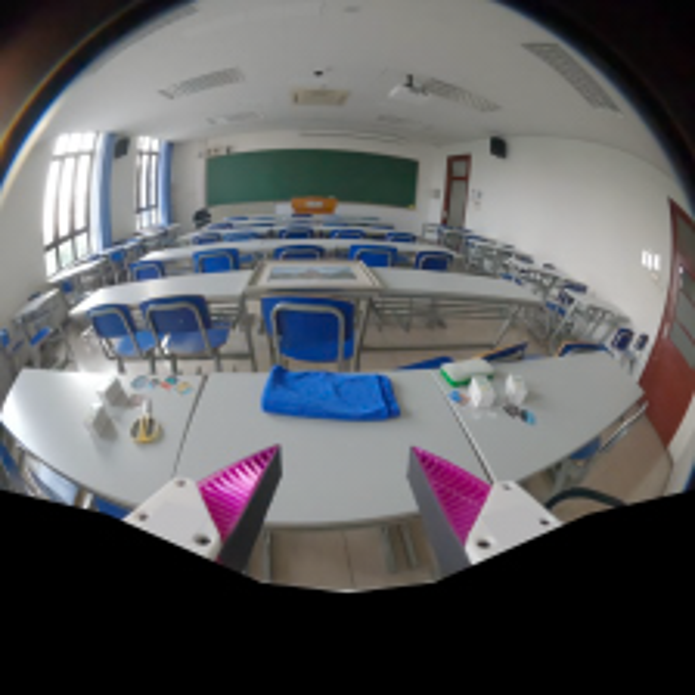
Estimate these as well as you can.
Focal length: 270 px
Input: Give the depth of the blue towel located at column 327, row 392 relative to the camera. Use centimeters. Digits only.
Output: 61.7
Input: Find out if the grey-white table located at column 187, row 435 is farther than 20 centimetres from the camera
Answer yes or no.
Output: Yes
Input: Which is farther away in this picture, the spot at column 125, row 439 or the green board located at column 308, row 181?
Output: green board located at column 308, row 181
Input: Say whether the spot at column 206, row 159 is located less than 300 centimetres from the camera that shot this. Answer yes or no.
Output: No
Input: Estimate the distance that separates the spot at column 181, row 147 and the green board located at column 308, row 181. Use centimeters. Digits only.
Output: 378.1
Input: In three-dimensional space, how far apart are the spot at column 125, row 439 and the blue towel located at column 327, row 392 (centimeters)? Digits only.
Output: 50.1
